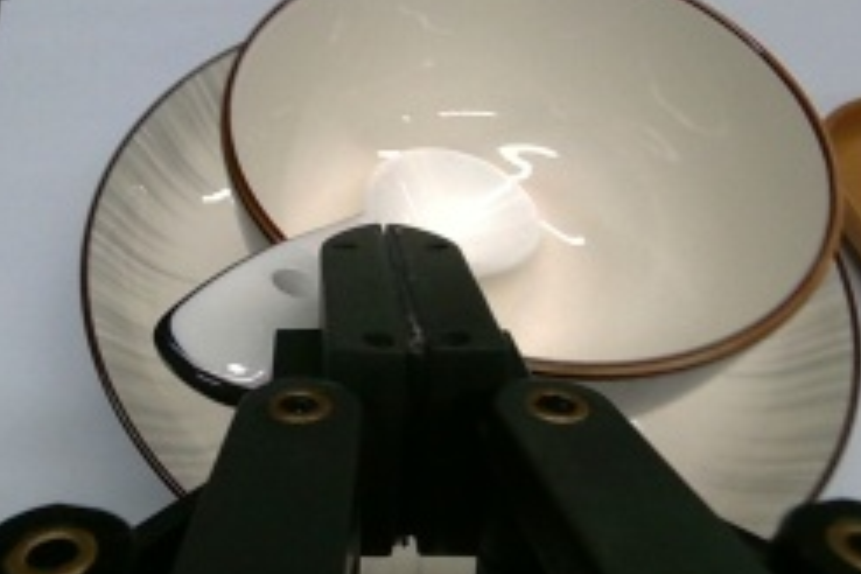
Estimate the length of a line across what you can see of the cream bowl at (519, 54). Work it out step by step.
Physical size ≈ 11.3 cm
Edges: (271, 14), (814, 282)
Apparent size = √((814 − 271)² + (282 − 14)²) = 606 px
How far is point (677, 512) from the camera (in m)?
0.06
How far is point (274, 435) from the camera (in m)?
0.07
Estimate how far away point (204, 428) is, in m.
0.15
